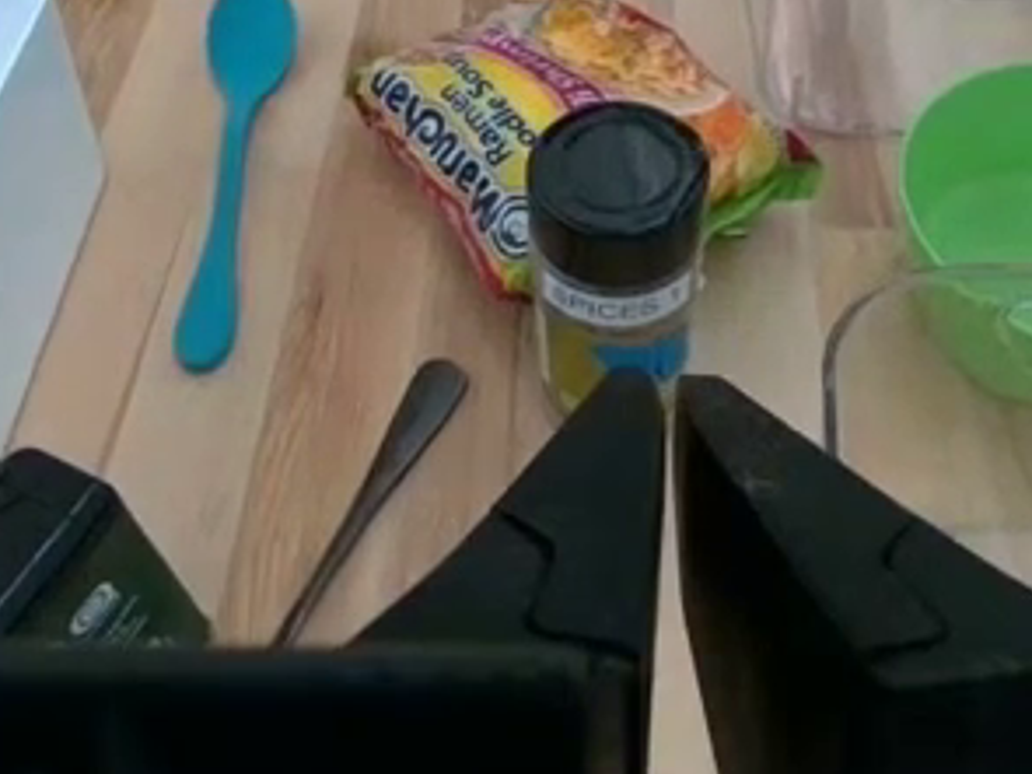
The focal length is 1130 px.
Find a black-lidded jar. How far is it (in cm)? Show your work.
Position in the image: (620, 166)
Opposite edges: (536, 257), (697, 257)
Size in the image = 697 - 536 = 161 px
Physical size: about 4.0 cm
Distance from the camera = focal length * physical size / size in the image = 1130 * 4.0 / 161 = 28.1 cm
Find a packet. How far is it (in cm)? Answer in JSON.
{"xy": [460, 99], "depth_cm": 38.0}
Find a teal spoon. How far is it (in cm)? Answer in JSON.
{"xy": [250, 26], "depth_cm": 45.4}
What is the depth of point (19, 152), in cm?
34.3
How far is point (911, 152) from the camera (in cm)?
35.7
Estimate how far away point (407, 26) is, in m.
0.47
